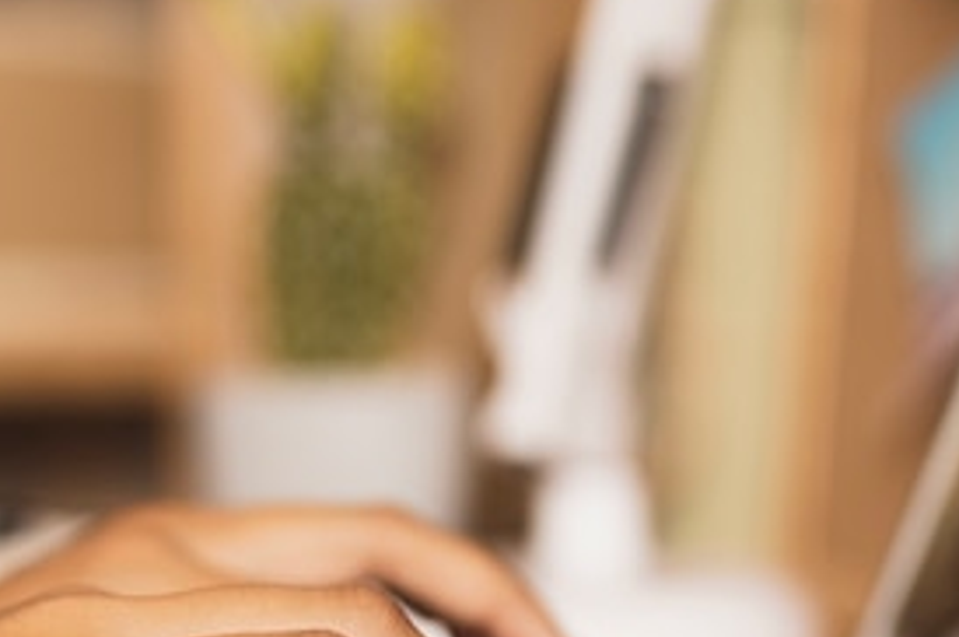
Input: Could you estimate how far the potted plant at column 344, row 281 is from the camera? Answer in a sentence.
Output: It's about 1.198 m away.
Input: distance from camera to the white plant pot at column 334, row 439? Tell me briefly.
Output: Somewhere near 1.132 m.
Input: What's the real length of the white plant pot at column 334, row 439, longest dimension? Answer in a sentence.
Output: I'd put the white plant pot at column 334, row 439 at 0.081 m.
